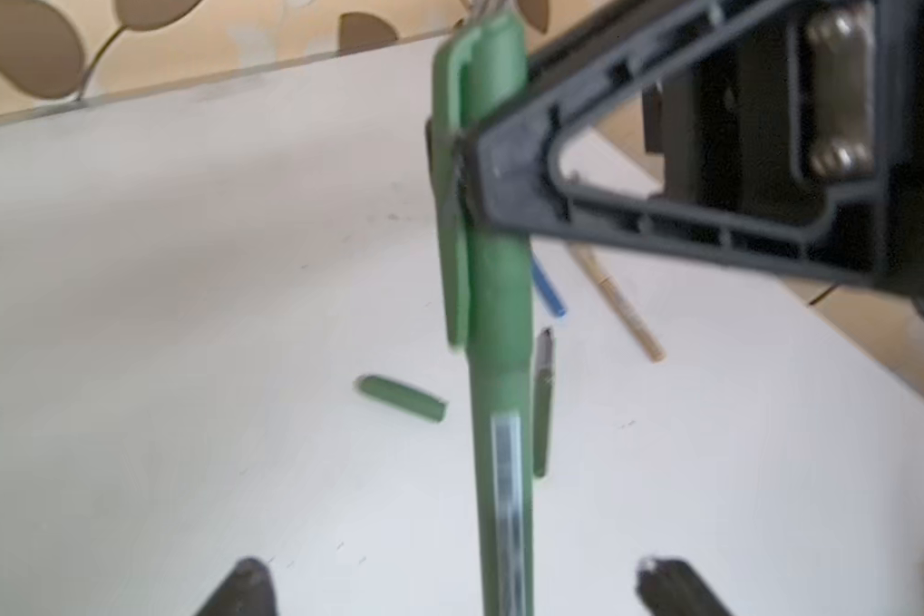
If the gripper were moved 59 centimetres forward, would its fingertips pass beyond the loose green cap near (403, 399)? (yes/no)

Yes.

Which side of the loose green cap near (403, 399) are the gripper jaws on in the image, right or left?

right

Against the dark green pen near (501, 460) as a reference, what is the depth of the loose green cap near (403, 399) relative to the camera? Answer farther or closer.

farther

